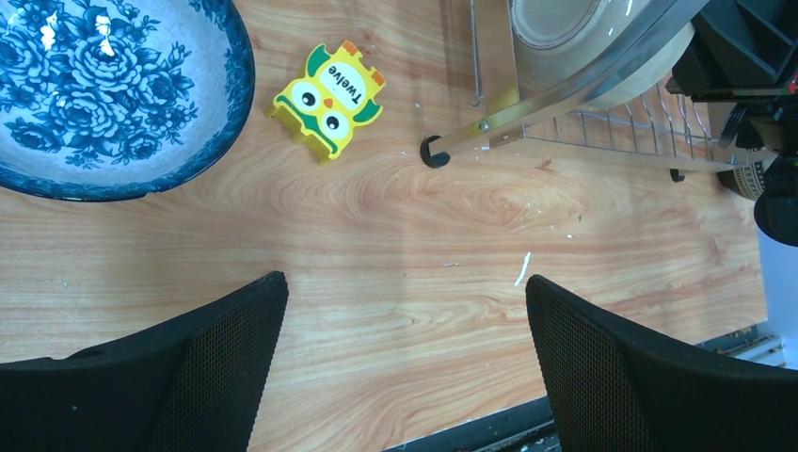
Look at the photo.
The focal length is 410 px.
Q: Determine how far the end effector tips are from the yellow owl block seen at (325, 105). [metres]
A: 0.138 metres
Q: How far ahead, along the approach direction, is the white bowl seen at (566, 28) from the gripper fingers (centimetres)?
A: 15.3 centimetres
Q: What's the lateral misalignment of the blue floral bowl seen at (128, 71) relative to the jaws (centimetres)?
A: left 13.6 centimetres
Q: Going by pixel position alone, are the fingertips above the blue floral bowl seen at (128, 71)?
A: nope
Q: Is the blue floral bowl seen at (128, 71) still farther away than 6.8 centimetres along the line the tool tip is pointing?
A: yep
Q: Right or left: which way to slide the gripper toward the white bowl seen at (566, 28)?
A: right
